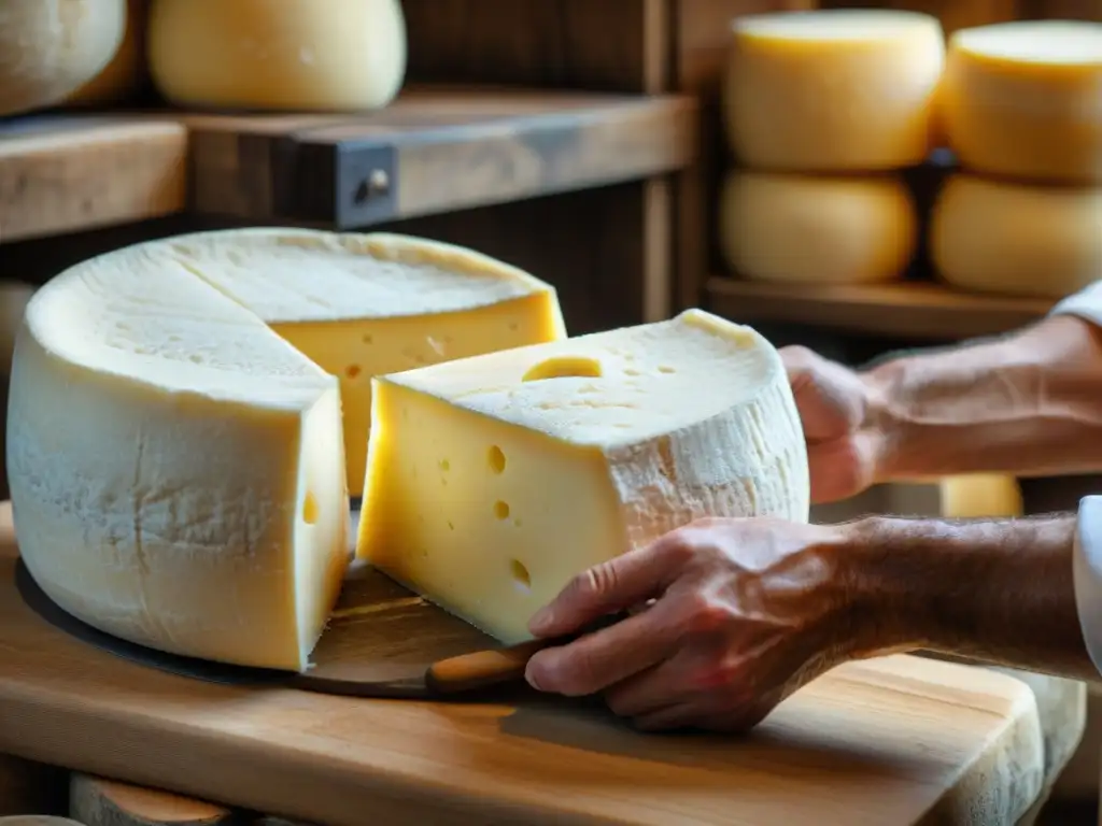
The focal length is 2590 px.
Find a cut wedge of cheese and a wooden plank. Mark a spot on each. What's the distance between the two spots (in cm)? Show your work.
Cut wedge of cheese: pixel (571, 458), depth ≈ 133.1 cm
Wooden plank: pixel (435, 155), depth ≈ 170.3 cm
Offset across the image ≈ 21.1 cm
Depth offset = 170.3 − 133.1 = 37.2 cm
Total distance = √(offset across the image² + depth offset²) = √(21.1² + 37.2²) = 42.8 cm
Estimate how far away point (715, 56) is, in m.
2.136
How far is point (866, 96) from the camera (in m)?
2.024
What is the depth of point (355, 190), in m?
1.636
